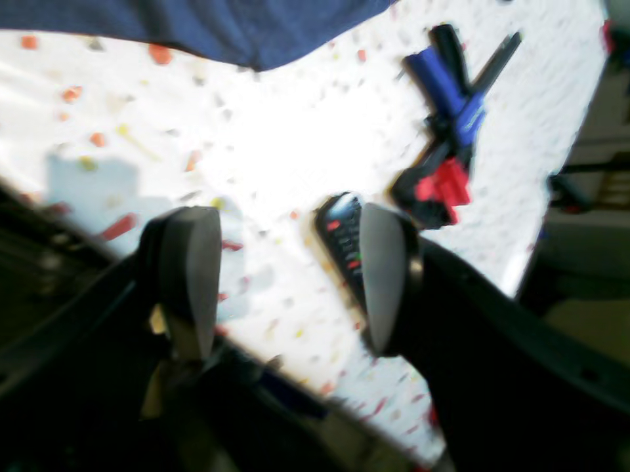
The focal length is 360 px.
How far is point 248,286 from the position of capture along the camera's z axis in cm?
26.2

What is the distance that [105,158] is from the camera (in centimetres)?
19.3

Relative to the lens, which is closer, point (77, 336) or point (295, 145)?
point (77, 336)

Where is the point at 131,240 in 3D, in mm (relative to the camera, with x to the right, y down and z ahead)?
(-110, 3, 208)

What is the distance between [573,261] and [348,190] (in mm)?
1645

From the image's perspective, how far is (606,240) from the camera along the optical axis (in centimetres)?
142.0

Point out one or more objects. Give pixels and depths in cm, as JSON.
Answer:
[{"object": "remote", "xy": [344, 239], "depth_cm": 29.4}]

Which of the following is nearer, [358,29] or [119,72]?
[119,72]

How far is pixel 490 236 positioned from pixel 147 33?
44.7cm

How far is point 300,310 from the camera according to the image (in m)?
0.29

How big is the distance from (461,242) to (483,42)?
0.745ft

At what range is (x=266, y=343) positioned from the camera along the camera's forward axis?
275mm

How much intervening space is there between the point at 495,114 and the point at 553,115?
0.564 ft

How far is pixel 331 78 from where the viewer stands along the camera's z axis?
0.955 feet

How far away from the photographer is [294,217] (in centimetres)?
28.3

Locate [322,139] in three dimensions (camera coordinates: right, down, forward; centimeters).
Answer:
(0.5, -7.8, 29.2)

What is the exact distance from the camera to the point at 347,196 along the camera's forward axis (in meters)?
0.29

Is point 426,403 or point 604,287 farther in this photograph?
point 604,287
